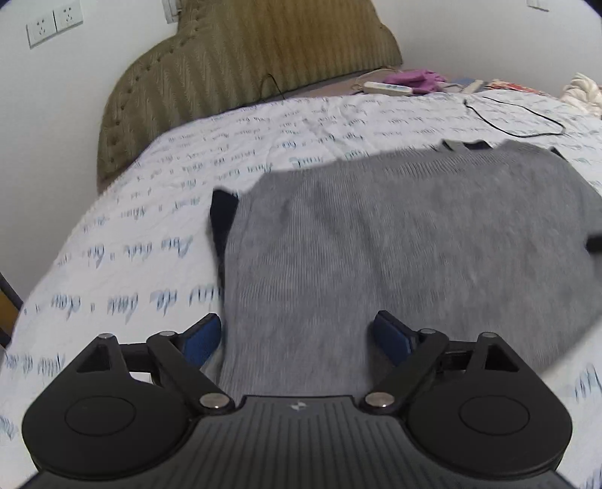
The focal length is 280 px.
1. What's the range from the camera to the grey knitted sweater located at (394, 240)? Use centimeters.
17.8 centimeters.
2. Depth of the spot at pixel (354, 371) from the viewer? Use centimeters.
12.6 centimeters.
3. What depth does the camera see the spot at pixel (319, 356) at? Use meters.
0.133 meters.
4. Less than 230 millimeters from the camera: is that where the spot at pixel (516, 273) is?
Yes.
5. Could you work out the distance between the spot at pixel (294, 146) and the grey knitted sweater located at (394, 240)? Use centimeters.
26.1 centimeters.
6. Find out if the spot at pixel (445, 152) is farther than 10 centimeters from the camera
Yes.
